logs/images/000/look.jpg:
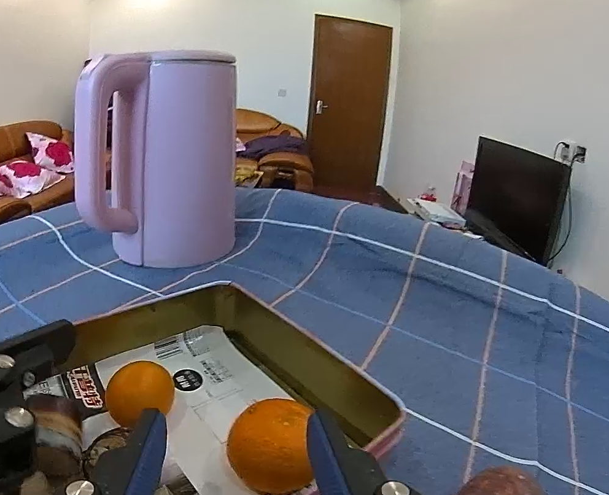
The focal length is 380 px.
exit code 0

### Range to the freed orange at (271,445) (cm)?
13.9cm

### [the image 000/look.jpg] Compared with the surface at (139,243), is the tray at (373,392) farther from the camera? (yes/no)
no

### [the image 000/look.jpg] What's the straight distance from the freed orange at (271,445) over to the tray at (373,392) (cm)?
5.4cm

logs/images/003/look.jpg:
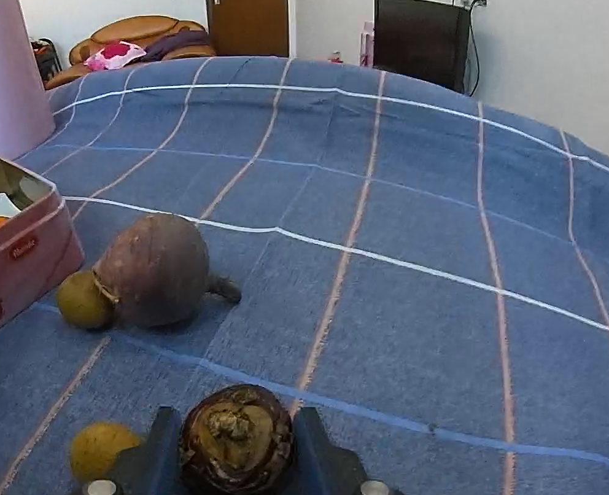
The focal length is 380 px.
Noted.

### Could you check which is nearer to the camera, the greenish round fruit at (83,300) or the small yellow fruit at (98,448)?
the small yellow fruit

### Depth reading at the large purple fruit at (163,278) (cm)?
13.2cm

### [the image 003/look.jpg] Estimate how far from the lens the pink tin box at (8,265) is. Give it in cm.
14.1cm

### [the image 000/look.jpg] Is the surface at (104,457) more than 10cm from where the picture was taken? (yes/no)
no

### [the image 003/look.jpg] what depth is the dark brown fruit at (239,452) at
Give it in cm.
9.4cm

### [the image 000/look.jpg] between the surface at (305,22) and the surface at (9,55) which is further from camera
the surface at (305,22)

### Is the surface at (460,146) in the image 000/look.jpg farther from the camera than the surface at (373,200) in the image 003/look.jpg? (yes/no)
yes

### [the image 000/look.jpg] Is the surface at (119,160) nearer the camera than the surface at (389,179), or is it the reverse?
the surface at (119,160)

